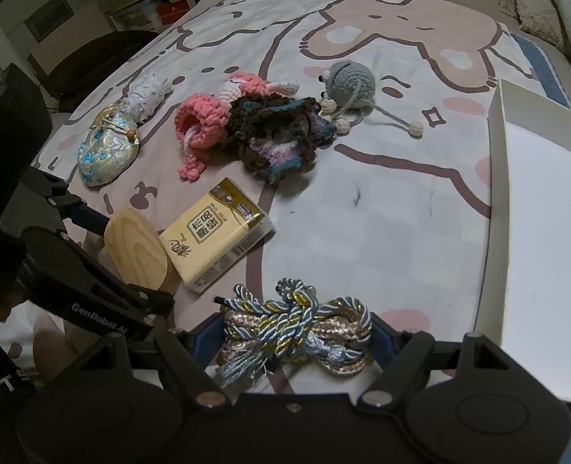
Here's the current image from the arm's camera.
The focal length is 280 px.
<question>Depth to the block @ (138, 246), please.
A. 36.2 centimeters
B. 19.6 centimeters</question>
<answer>B</answer>
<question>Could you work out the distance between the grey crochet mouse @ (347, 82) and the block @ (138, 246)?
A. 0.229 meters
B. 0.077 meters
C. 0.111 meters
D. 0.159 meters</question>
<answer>A</answer>
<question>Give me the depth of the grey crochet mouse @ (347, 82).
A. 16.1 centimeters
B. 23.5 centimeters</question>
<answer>B</answer>
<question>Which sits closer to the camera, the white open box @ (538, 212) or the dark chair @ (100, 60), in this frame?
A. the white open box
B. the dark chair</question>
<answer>A</answer>
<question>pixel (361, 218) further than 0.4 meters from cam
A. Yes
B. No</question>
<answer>B</answer>
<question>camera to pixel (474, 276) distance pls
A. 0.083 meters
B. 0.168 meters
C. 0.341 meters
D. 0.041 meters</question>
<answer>B</answer>
